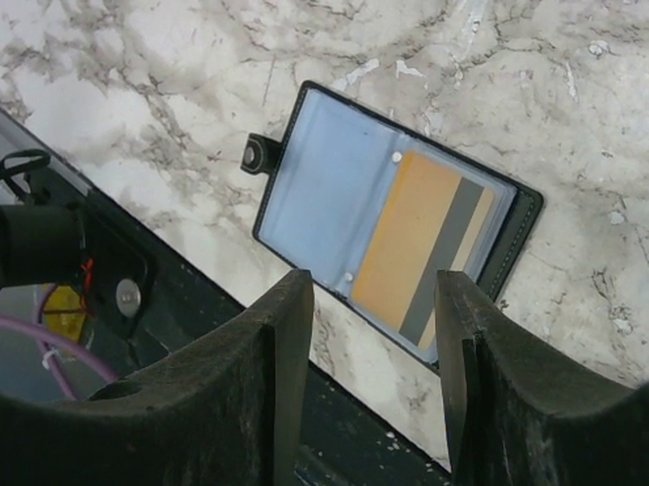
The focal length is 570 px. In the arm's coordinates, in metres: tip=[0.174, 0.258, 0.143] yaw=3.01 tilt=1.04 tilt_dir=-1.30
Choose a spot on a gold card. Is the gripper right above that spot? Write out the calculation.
Gold card: at (437, 202)
Where the gripper would land: (542, 261)
Gap right in the image ≈ -0.047 m
Gap up in the image ≈ 0.028 m
Image right, in the arm's axes = (cos(yaw), sin(yaw)) = (cos(3.01), sin(3.01)) = (-0.991, 0.131)
Image up, in the arm's axes = (-sin(yaw), cos(yaw)) = (-0.131, -0.991)
Move = gap right × image right + gap up × image up = -0.047 × (-0.991, 0.131) + 0.028 × (-0.131, -0.991) = (0.043, -0.034) m
Goal = tip + move = (0.174, 0.258) + (0.043, -0.034) = (0.217, 0.224) m
Length of the move = √(0.043² + (-0.034)²) = 0.055 m
Lined up (within 0.02 m)? 0.055 ≥ 0.02, so no
